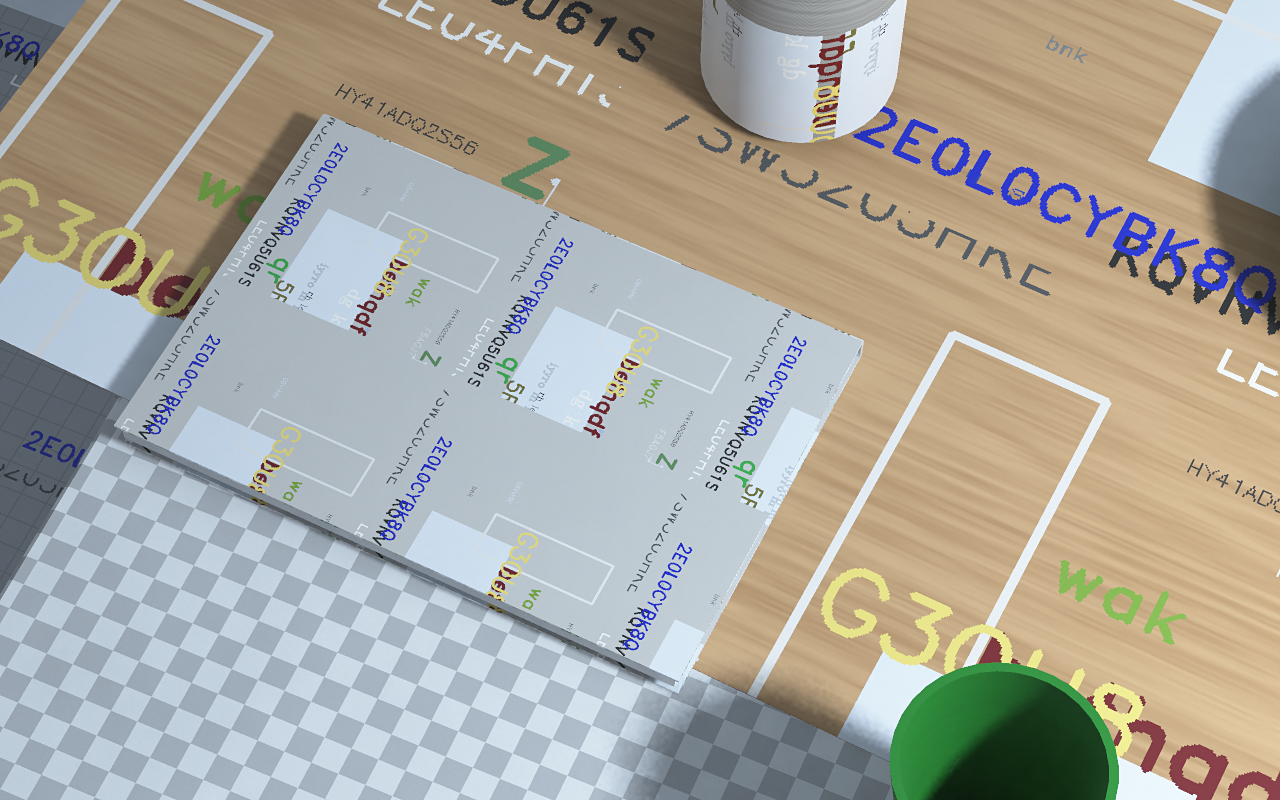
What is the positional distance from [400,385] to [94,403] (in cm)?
86.3

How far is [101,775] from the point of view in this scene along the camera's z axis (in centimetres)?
105.1

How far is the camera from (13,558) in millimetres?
1888

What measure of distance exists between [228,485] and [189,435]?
0.022 m

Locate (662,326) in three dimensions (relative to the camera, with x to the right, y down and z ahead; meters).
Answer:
(0.008, -0.026, 1.128)

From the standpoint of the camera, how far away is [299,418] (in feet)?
3.635

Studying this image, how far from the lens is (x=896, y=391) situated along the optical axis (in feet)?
3.700

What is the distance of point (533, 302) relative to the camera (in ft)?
3.717

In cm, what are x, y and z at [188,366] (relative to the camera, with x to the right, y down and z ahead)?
(-15.7, -1.2, 111.8)

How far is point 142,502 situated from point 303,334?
8.2 centimetres

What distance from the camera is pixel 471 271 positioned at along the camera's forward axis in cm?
113.9

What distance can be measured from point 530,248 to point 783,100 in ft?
0.346

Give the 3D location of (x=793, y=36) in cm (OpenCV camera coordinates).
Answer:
(5.3, -12.7, 111.9)

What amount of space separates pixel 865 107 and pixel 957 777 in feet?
0.877

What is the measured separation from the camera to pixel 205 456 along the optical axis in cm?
110.0

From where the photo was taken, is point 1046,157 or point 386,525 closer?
point 386,525

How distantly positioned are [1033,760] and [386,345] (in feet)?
0.897

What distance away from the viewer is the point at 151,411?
3.638 ft

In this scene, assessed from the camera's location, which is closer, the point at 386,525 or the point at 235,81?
the point at 386,525

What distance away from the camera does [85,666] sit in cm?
107.1
